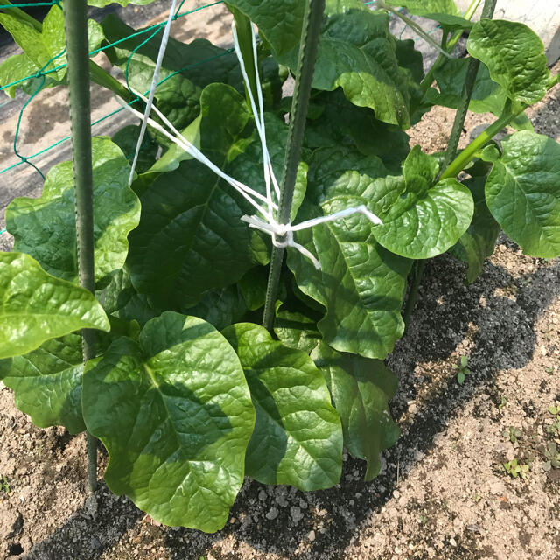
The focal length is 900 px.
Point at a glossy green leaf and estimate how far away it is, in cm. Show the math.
Position in the image: (206, 208)
Endpoints: (162, 304), (244, 100)
Size in the image = √((244 − 162)² + (304 − 100)²) = 220 px
Real size ≈ 19.4 cm
Distance = focal length × real size / size in the image = 900 × 19.4 / 220 = 79.4 cm
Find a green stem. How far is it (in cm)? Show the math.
Position in the image: (478, 144)
Endpoints: (440, 180), (525, 106)
Size in the image = √((525 − 440)² + (180 − 106)²) = 113 px
Real size ≈ 10.1 cm
Distance = focal length × real size / size in the image = 900 × 10.1 / 113 = 80.4 cm
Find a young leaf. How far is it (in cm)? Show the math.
Position in the image: (171, 421)
Endpoints: (152, 319), (194, 528)
Size in the image = √((194 − 152)² + (528 − 319)²) = 213 px
Real size ≈ 17.0 cm
Distance = focal length × real size / size in the image = 900 × 17.0 / 213 = 71.8 cm
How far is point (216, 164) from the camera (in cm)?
78.6
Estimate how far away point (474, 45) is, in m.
0.74
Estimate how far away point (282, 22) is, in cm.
61.1
